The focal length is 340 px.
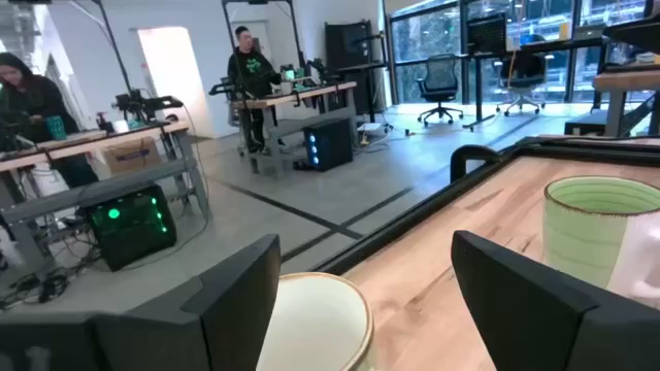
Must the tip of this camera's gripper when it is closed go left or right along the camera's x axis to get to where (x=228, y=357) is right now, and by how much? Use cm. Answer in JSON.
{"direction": "left", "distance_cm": 3.2}

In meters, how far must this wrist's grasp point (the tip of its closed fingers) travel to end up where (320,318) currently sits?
0.10

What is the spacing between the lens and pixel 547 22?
12.846 ft

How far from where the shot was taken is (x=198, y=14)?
18.410 ft

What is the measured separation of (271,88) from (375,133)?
176.6cm

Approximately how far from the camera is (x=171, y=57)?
220.97 inches

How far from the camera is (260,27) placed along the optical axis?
5.35 meters

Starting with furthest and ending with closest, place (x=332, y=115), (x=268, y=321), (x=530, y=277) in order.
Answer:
(x=332, y=115), (x=268, y=321), (x=530, y=277)

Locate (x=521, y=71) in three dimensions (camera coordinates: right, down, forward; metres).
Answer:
(2.425, -1.520, 4.270)

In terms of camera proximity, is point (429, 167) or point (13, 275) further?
point (429, 167)

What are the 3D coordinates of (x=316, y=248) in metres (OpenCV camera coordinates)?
(-0.112, 0.389, 2.189)

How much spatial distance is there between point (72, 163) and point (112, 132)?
36.4 centimetres

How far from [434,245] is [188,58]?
6.36 metres

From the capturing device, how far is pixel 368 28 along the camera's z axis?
5143 millimetres

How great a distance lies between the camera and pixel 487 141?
12.302ft

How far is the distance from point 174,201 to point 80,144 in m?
1.27

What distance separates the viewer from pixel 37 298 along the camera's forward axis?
209.9 centimetres

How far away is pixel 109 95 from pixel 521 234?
5.67 m

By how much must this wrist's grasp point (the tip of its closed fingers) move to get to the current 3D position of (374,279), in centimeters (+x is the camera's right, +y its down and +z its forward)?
(4.0, 8.9, 29.0)

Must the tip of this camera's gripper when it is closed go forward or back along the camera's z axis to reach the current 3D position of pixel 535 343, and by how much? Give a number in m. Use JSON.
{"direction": "back", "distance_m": 0.041}

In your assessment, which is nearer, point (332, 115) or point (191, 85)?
point (332, 115)

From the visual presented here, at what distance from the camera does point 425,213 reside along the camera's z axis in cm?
52.8

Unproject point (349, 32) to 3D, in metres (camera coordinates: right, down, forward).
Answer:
(0.236, -2.330, 4.937)

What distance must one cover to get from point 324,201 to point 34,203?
199.4 cm

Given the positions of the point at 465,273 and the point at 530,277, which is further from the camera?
the point at 465,273

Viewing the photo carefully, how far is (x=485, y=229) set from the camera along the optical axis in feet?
1.54

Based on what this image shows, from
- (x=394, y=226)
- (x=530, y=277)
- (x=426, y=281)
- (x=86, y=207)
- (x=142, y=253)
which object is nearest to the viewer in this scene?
(x=530, y=277)
